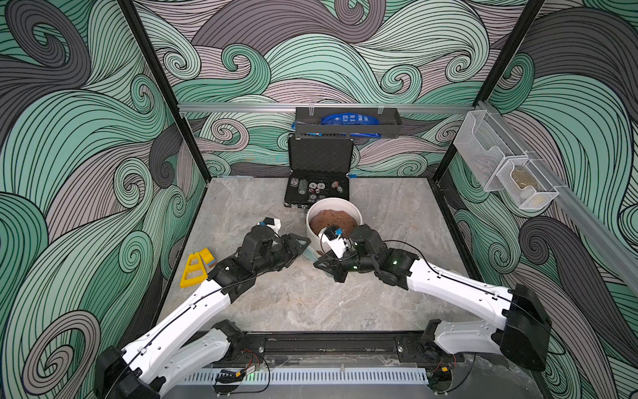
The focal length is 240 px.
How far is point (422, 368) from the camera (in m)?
0.72
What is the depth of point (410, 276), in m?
0.53
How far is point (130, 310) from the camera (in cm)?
74.6
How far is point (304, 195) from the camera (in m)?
1.14
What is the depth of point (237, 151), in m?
1.16
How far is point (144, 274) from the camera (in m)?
0.81
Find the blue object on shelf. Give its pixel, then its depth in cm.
(327, 119), 94.9 cm
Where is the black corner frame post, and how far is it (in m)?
(201, 167), 1.195 m
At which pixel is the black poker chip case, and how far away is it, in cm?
(320, 166), 117.9 cm
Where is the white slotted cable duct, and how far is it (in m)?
(309, 375), 0.710 m
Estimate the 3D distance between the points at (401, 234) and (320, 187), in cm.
42.8
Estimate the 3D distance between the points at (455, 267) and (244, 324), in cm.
80.1
